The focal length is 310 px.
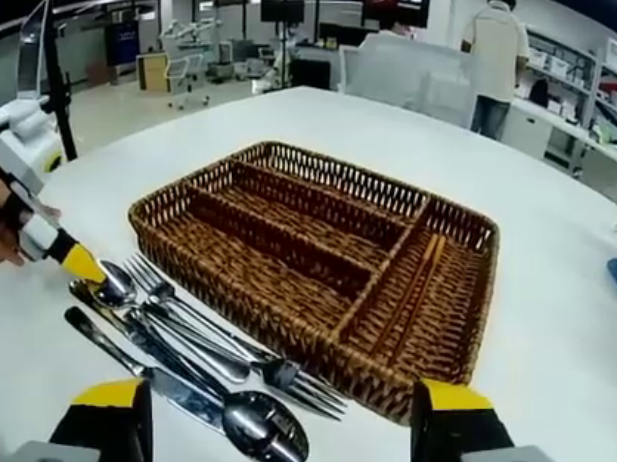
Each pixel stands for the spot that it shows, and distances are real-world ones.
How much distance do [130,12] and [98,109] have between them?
2.632 m

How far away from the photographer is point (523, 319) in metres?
0.275

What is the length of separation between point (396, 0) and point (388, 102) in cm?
197.6

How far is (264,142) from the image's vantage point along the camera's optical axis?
453 mm

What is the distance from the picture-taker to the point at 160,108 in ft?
11.272

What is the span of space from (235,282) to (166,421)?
11.9 centimetres

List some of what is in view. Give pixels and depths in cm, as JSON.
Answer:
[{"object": "cutlery", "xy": [188, 357], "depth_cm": 22.2}]

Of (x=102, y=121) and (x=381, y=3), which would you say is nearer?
(x=381, y=3)

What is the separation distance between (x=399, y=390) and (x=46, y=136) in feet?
1.201

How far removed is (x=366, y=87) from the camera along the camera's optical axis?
1.049 metres

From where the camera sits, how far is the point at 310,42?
4.070 metres

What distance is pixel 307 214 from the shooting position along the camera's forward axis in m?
0.378

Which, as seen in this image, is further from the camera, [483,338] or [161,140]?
[161,140]

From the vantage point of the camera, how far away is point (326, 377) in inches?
8.29

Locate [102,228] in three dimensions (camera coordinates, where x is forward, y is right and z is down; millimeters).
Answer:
(346, -269, -7)

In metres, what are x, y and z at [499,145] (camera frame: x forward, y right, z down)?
(0.808, 0.594, -0.268)

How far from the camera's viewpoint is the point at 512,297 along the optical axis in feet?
0.988

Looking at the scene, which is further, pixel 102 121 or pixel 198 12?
pixel 198 12
